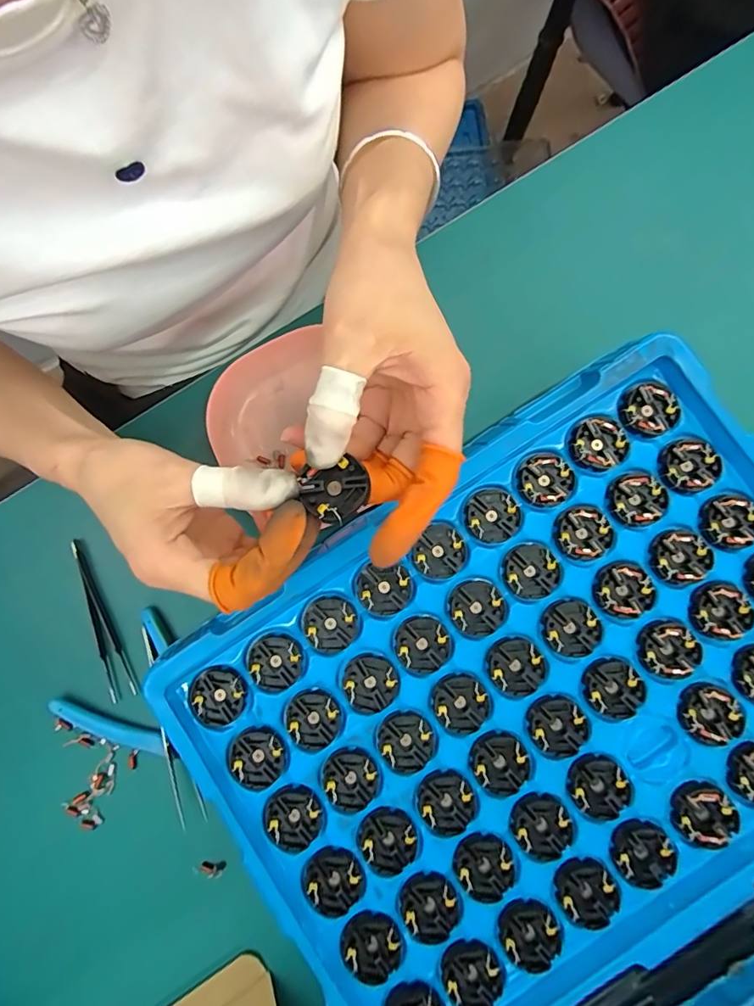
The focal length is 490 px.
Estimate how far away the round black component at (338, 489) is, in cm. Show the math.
Edges: (344, 455), (344, 524)
Physical size ≈ 3.1 cm
Apparent size = 524 − 455 = 69 px
Distance from the camera = focal length × physical size / apparent size = 490 × 3.1 / 69 = 22.0 cm
